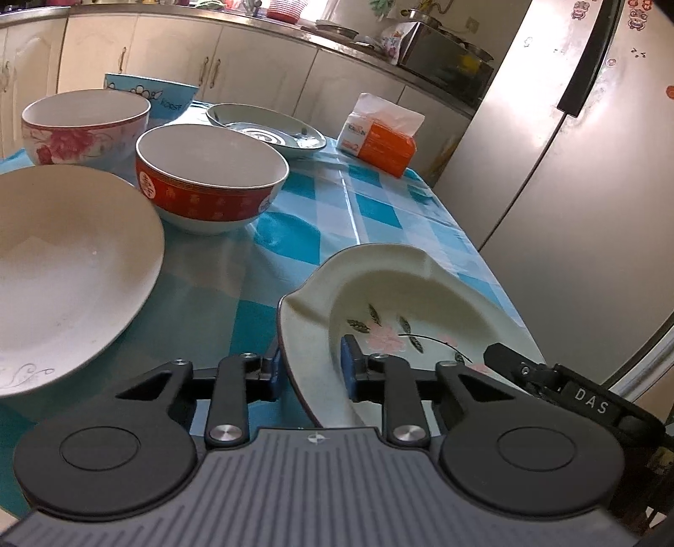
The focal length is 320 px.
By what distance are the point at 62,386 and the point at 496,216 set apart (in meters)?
0.846

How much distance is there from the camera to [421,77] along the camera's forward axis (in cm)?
116.5

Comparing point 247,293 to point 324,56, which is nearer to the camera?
point 247,293

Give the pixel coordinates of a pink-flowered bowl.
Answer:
(84, 122)

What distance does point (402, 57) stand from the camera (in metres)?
1.107

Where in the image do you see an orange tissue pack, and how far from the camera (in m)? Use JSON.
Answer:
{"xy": [381, 140], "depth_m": 0.455}

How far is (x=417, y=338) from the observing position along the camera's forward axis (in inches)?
7.62

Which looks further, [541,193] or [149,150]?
[541,193]

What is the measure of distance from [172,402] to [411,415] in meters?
0.059

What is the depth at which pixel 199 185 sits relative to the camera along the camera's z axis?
0.154 meters

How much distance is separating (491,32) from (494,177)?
131.6cm

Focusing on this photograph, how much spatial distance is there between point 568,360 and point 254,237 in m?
0.573

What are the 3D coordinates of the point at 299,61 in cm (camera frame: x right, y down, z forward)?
(-8.1, -77.2, 99.4)

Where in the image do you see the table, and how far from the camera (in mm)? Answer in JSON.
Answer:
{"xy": [379, 210], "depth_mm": 344}

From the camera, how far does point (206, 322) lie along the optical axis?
0.498 feet

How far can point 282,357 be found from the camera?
11.6 cm

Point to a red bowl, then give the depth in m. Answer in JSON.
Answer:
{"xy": [210, 189], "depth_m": 0.158}

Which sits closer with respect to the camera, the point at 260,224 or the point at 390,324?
the point at 390,324

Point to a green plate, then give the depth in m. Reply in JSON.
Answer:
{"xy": [269, 130], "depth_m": 0.404}

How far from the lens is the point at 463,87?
3.977 ft

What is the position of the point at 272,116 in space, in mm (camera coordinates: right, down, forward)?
(-71, -222, 418)

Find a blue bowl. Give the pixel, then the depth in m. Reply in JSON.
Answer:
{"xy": [160, 95], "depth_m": 0.244}

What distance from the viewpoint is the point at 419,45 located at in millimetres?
1067
